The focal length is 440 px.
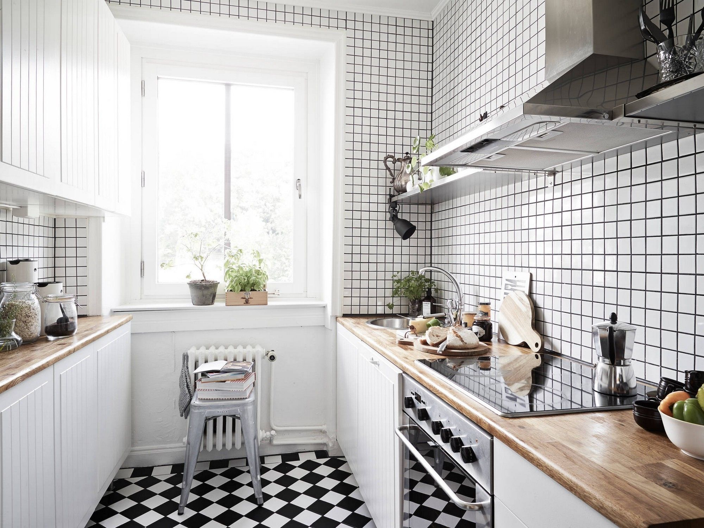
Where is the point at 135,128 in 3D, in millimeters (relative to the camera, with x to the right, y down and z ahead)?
(-1348, -845, 2771)

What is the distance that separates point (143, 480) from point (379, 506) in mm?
1423

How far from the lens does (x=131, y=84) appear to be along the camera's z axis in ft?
9.11

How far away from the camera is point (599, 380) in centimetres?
119

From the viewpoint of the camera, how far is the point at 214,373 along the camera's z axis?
2346mm

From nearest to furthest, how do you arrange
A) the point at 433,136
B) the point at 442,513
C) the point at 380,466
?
1. the point at 442,513
2. the point at 380,466
3. the point at 433,136

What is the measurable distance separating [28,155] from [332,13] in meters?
1.97

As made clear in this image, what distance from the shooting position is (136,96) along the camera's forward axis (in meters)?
2.77

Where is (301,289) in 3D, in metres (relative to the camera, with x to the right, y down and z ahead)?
(-0.34, 0.17, 3.01)

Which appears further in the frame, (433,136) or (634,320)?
(433,136)

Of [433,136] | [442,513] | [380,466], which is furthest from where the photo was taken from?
[433,136]

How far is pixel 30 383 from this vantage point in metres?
1.36

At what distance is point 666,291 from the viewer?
122 cm

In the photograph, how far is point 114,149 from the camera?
7.45 feet

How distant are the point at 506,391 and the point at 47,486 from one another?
59.4 inches

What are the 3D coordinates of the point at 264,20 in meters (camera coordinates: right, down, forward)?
(-0.51, -1.43, 2.61)

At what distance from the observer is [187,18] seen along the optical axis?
250 cm

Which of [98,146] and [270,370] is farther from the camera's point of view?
[270,370]

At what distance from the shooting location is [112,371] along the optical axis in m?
2.21

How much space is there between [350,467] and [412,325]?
957 mm

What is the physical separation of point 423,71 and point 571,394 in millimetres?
2259

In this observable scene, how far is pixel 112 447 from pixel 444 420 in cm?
179
